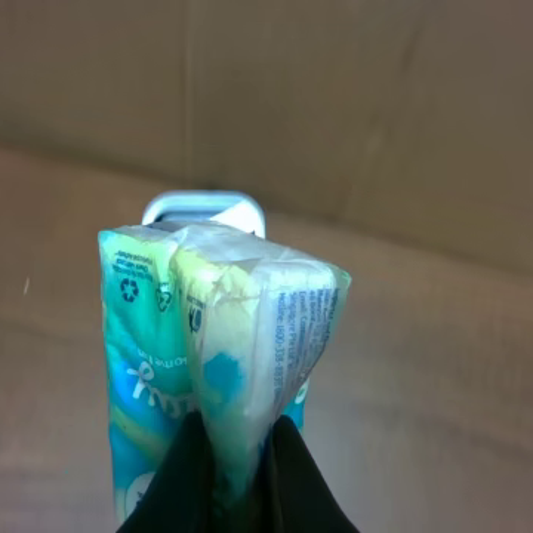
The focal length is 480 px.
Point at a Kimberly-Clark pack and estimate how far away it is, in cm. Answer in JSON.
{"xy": [222, 302], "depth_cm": 7.8}
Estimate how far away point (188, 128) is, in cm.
39.6
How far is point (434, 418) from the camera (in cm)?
38.0
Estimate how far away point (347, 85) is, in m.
0.323
